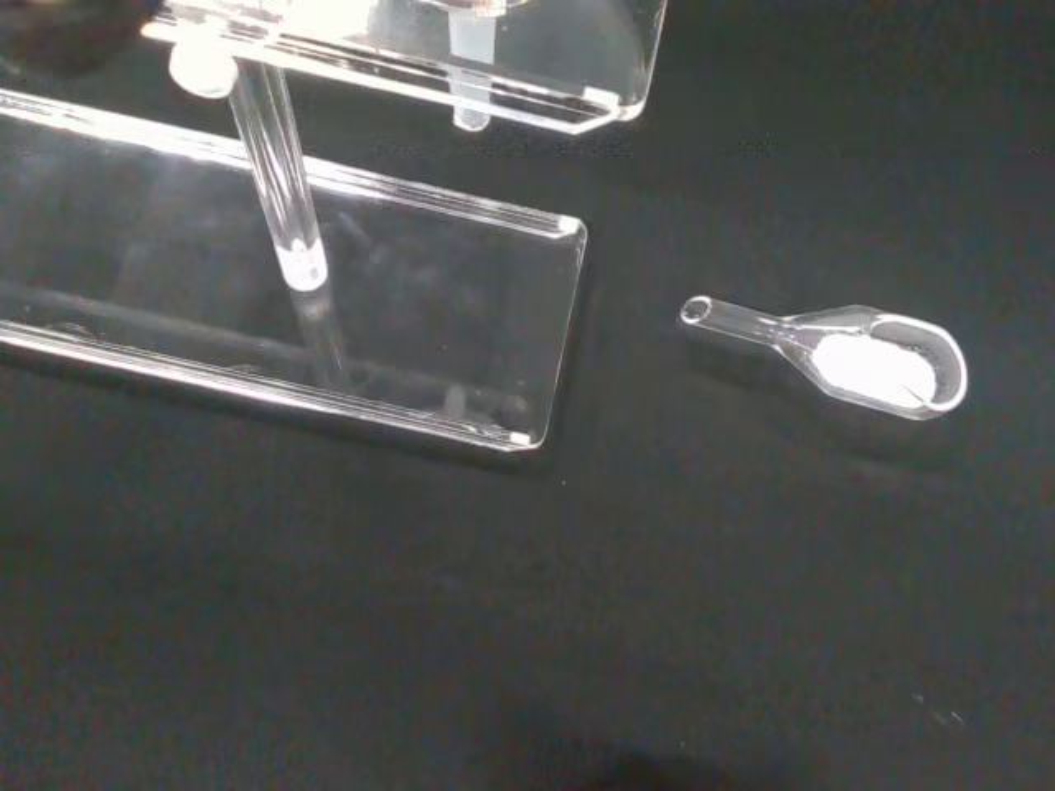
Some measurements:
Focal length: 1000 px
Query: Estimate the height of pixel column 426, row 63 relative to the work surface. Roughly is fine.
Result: Approx. 18 cm.
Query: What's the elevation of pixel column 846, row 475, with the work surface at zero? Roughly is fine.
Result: Approx. 0 cm.
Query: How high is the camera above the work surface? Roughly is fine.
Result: Approx. 34 cm.
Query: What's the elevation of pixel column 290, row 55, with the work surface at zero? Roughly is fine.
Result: Approx. 18 cm.
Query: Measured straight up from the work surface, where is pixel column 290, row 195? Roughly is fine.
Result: Approx. 6 cm.
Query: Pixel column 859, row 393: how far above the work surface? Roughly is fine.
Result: Approx. 0 cm.
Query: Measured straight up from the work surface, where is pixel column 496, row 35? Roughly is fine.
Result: Approx. 18 cm.
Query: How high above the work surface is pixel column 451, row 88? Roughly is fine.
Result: Approx. 18 cm.
